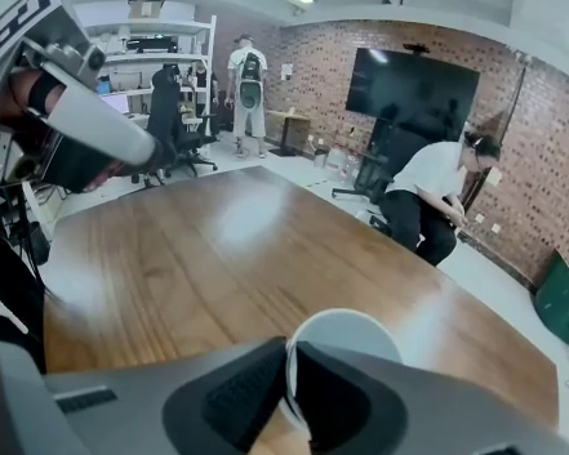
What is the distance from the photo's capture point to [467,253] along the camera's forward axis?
1786 mm

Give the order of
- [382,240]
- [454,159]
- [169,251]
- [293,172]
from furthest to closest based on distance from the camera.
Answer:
[293,172] > [454,159] > [382,240] > [169,251]

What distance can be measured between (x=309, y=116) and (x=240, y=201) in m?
3.504

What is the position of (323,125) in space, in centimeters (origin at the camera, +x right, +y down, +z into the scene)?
(65.8, -177.0, 314.7)

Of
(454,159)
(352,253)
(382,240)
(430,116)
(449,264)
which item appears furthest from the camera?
(449,264)

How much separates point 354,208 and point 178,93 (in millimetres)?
2033

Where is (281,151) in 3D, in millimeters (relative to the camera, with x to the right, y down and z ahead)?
(-54, -1470, 3645)

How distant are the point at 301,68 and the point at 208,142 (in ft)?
7.760

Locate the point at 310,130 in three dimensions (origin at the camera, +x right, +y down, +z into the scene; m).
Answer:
(0.462, -1.776, 3.369)

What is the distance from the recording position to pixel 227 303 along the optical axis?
0.235m

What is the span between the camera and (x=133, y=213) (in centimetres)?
35.8

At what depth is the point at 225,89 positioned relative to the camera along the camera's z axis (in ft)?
15.232

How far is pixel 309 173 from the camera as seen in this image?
114.71 inches

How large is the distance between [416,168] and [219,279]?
139.8cm

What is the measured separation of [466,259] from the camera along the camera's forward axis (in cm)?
168.6

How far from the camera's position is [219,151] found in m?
3.304

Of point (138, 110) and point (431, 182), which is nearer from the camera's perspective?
point (431, 182)

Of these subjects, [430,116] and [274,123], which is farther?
[274,123]

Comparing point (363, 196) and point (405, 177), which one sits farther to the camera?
point (363, 196)

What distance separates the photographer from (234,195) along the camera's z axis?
18.36 inches

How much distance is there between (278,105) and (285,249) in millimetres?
4267

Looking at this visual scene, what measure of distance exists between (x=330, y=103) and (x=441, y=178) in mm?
2543

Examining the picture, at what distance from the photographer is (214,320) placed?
0.213 metres
